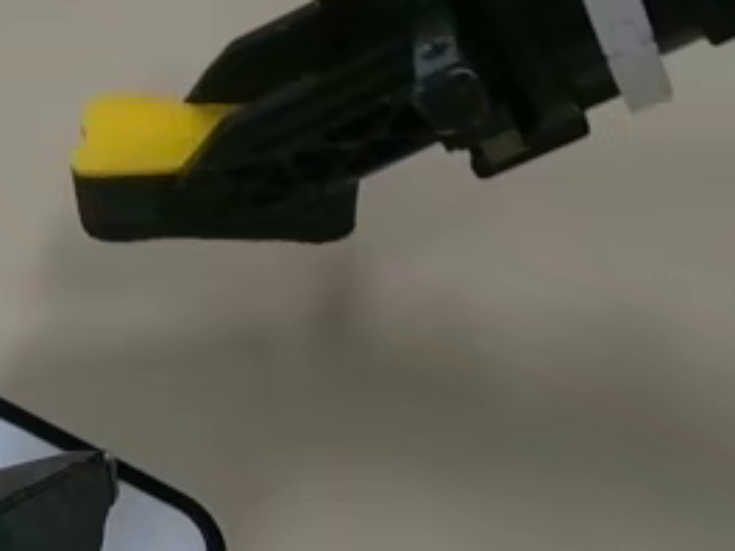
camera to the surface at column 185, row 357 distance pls 27.9 cm
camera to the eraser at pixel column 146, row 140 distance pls 24.9 cm
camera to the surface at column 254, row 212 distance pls 24.5 cm
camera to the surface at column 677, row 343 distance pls 27.4 cm
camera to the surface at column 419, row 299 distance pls 29.3 cm
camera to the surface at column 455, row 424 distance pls 25.6 cm
